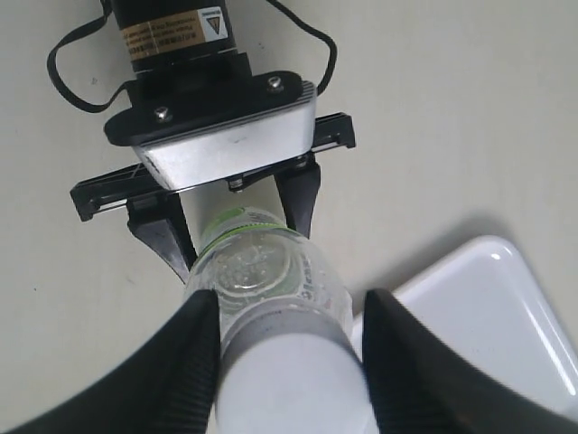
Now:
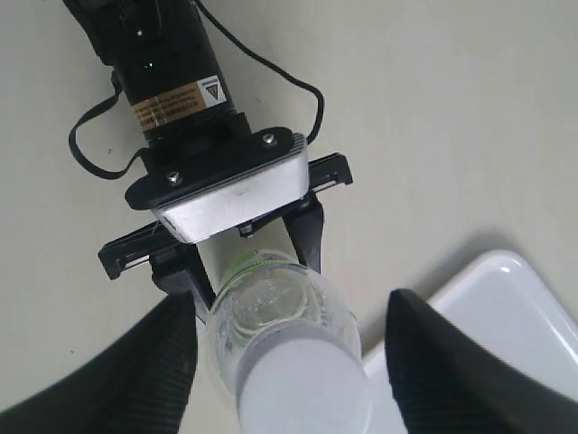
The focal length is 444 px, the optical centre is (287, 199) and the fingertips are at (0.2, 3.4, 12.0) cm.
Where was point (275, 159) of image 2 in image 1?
[279, 106]
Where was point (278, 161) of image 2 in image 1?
[283, 109]
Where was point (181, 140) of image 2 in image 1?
[173, 74]
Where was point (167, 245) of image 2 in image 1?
[147, 191]
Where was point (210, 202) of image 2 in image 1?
[201, 146]
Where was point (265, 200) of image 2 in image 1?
[263, 151]
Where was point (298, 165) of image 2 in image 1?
[305, 117]
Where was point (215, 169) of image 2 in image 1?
[210, 110]
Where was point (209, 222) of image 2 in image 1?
[197, 169]
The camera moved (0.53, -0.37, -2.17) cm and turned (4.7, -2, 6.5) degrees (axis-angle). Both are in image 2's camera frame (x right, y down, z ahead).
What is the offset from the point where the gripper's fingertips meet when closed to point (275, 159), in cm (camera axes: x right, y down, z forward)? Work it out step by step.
Same point in image 1: (279, 106)
Lens distortion: small
Without the rotation = (279, 106) rotated by (-4.7, 2, -6.5) degrees = (286, 144)
Disparity in y = 144 - 159 = -15 px
Pixels from centre = 144 - 199 = -55 px
Depth = (focal length * move down - pixels from centre * move ahead) / disparity = (444 * (-0.37) - (-55) * (-2.17)) / (-15) = (-164.28 - 119.35) / (-15) = -283.63 / (-15) = 18.9 cm
Right of the camera = (x - centre x) * depth / focal length = (275 - 287) * 18.9 / 444 = -0.5 cm
Down from the camera = (y - centre y) * depth / focal length = (159 - 199) * 18.9 / 444 = -1.7 cm
From the fingertips = (right, down, depth) - fingertips = (-0.5, -1.7, 18.9) - (0.2, 3.4, 12.0) = (-0.7, -5.1, 6.9) cm
If I closed now, would that point be between the fingertips? no
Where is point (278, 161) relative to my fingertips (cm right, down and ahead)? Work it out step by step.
Same point in image 1: (283, 109)
Lens distortion: small
Without the rotation = (283, 109) rotated by (-4.7, 2, -6.5) degrees = (290, 146)
Disparity in y = 146 - 161 = -15 px
Pixels from centre = 146 - 199 = -53 px
Depth = (focal length * move down - pixels from centre * move ahead) / disparity = (444 * (-0.37) - (-53) * (-2.17)) / (-15) = (-164.28 - 115.01) / (-15) = -279.29 / (-15) = 18.6 cm
Right of the camera = (x - centre x) * depth / focal length = (278 - 287) * 18.6 / 444 = -0.4 cm
Down from the camera = (y - centre y) * depth / focal length = (161 - 199) * 18.6 / 444 = -1.6 cm
From the fingertips = (right, down, depth) - fingertips = (-0.4, -1.6, 18.6) - (0.2, 3.4, 12.0) = (-0.6, -5.0, 6.6) cm
If I closed now, would that point be between the fingertips? no
